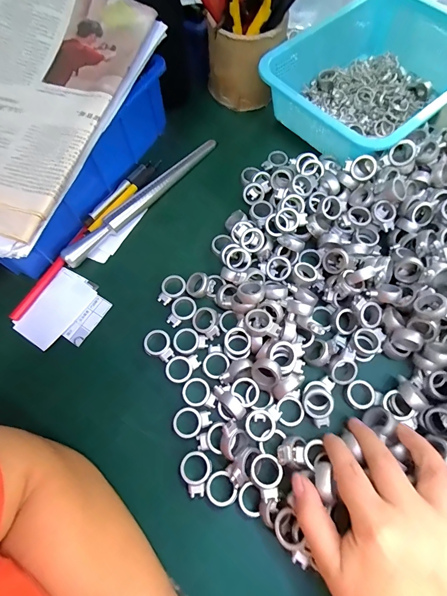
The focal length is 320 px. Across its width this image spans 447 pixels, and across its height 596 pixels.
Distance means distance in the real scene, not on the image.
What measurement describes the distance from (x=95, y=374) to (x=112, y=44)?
1.088ft

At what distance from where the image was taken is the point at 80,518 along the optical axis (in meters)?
0.215

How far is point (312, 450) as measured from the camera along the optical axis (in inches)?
10.85

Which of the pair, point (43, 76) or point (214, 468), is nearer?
point (214, 468)

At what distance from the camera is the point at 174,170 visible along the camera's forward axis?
15.66 inches

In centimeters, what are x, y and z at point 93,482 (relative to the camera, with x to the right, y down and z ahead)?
(-9.9, 14.1, 24.4)

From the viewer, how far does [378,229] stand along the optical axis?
0.358m

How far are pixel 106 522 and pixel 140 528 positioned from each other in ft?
0.139

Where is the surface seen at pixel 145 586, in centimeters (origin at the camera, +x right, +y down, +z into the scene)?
(-5.4, 20.1, 22.2)

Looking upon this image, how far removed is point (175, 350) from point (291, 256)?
0.164 metres

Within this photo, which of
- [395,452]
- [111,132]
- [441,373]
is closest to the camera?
[395,452]

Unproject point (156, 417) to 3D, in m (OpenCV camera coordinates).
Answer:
(-0.061, 0.109, 0.290)

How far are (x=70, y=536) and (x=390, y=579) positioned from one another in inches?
7.83

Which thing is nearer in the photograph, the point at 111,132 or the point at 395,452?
the point at 395,452

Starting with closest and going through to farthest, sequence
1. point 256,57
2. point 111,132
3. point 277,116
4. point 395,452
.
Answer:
point 395,452
point 111,132
point 256,57
point 277,116

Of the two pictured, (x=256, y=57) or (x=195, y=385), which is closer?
(x=195, y=385)

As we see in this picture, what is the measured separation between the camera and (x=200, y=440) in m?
0.285

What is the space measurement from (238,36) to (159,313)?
33.5 centimetres

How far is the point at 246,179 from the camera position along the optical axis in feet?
1.310

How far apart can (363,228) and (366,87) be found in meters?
0.224

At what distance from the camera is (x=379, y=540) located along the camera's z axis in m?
0.196

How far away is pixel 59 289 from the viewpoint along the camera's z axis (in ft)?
1.152

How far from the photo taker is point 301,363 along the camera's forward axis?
0.983ft
